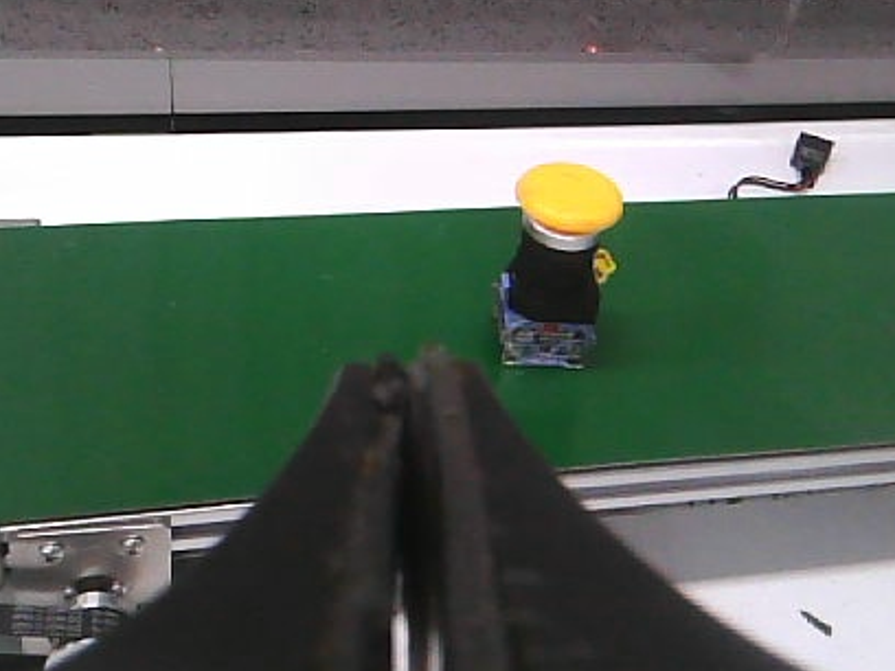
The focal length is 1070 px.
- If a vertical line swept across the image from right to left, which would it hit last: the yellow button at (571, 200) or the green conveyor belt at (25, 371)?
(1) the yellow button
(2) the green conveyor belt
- 2
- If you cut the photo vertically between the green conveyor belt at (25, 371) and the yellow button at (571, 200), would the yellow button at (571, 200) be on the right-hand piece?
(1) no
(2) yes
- 2
